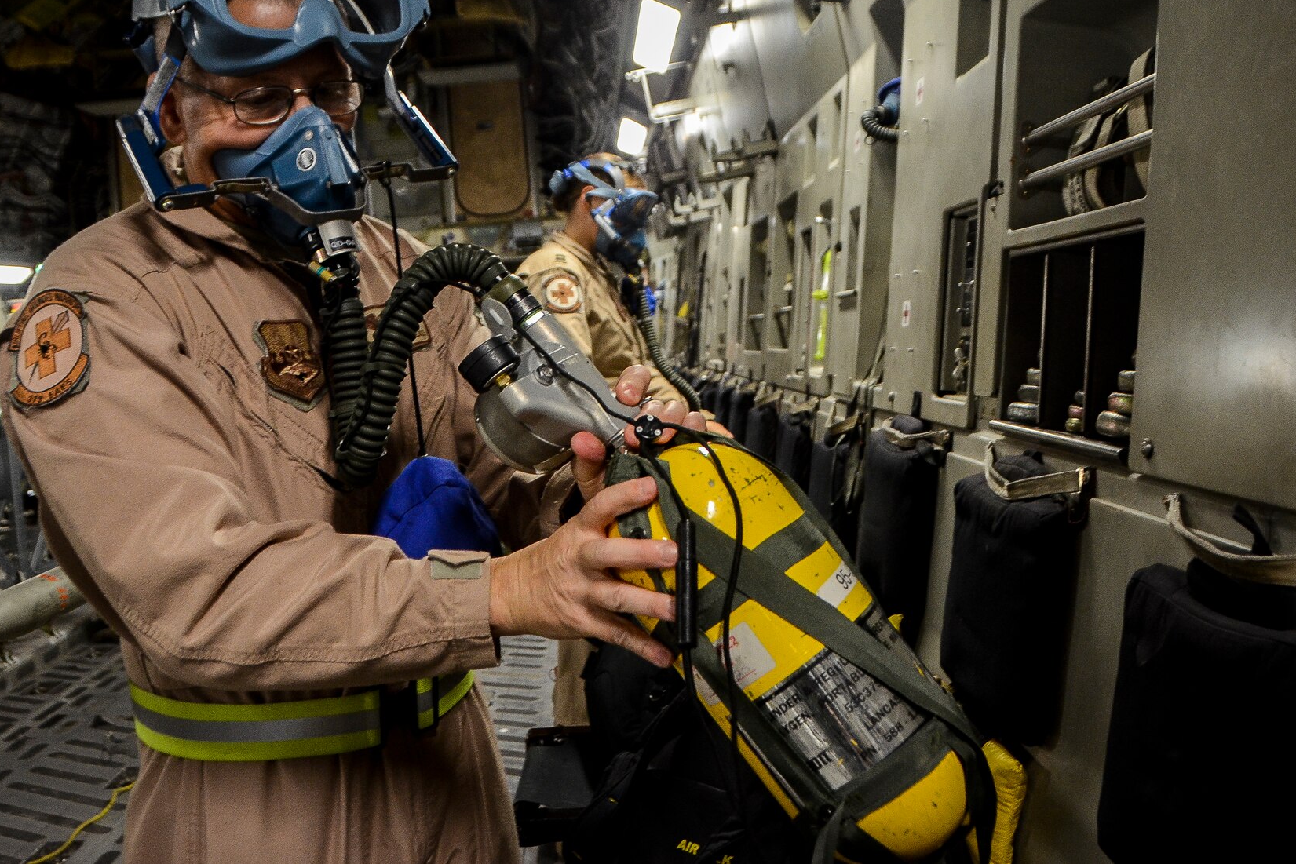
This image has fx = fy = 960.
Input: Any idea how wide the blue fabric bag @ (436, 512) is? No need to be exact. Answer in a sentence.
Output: The real width of the blue fabric bag @ (436, 512) is roughly 3 inches.
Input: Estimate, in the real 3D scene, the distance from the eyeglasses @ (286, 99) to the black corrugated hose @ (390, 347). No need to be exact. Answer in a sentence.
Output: The eyeglasses @ (286, 99) and the black corrugated hose @ (390, 347) are 9 inches apart.
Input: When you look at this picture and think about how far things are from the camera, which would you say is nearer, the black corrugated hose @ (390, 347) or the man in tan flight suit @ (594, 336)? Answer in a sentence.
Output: Comparing the black corrugated hose @ (390, 347) and the man in tan flight suit @ (594, 336), the smaller distance from the camera belongs to the black corrugated hose.
